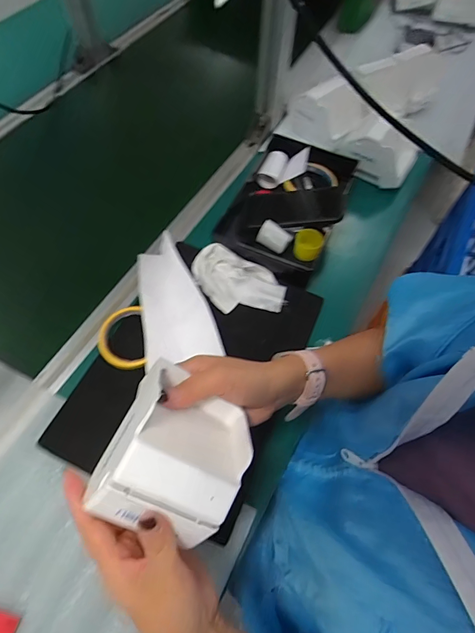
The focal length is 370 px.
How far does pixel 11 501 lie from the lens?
420mm

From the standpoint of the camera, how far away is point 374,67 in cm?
71.9

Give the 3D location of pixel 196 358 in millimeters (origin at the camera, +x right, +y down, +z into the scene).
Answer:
(-39, 39, 349)

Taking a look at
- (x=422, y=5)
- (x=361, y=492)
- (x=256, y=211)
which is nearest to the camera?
(x=361, y=492)

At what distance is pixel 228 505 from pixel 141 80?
1.178 m

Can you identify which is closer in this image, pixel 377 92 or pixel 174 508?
pixel 174 508

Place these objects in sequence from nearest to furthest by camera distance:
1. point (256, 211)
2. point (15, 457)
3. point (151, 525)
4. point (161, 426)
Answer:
point (151, 525) < point (161, 426) < point (15, 457) < point (256, 211)

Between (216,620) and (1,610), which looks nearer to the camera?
(216,620)

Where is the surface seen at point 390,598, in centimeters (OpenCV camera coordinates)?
(9.9, 18.2, 24.1)

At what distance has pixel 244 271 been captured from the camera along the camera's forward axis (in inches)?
22.06

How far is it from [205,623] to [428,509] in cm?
17.9

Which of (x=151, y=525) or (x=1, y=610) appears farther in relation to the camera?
(x=1, y=610)

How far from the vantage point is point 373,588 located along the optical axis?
253 mm

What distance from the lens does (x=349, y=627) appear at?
0.857 ft

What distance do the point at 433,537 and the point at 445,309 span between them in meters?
0.214

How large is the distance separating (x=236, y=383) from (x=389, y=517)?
0.150m

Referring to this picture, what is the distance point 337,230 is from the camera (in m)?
0.617

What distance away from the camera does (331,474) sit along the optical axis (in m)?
0.368

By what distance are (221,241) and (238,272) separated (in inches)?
2.17

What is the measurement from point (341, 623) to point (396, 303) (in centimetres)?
30.2

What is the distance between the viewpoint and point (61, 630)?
0.375 meters

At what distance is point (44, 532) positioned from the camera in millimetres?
411

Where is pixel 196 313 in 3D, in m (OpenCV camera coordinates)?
(-0.056, -0.004, 0.507)
